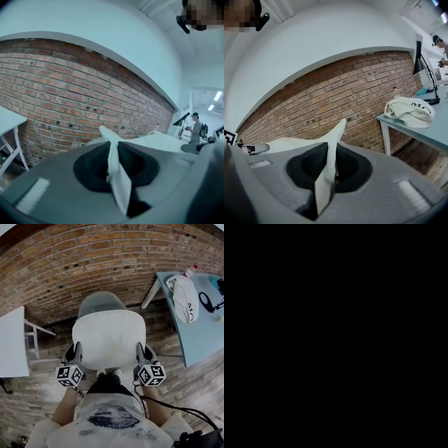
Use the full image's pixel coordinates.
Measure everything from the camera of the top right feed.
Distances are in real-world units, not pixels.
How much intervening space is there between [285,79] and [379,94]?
94.2 cm

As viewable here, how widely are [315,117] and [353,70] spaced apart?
61.6 centimetres

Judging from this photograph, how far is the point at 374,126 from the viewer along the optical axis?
0.67m

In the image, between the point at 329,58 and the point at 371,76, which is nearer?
the point at 329,58

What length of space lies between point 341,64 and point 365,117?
23.18 inches

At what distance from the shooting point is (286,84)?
0.59m

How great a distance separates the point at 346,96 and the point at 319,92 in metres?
0.26

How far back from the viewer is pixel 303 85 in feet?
1.98

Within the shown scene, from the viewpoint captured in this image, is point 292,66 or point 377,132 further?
point 377,132

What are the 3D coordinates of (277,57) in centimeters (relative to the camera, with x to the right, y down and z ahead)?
(-61.9, -59.2, 42.1)

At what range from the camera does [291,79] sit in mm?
508

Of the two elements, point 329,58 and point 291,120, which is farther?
point 291,120

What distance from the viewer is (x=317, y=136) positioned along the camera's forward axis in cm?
66.8

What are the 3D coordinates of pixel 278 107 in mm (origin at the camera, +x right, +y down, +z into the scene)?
(-682, -52, 622)

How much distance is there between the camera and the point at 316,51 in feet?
1.45

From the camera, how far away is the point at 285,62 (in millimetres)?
438

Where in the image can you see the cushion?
(298, 144)

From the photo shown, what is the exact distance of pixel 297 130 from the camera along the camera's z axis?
657 millimetres
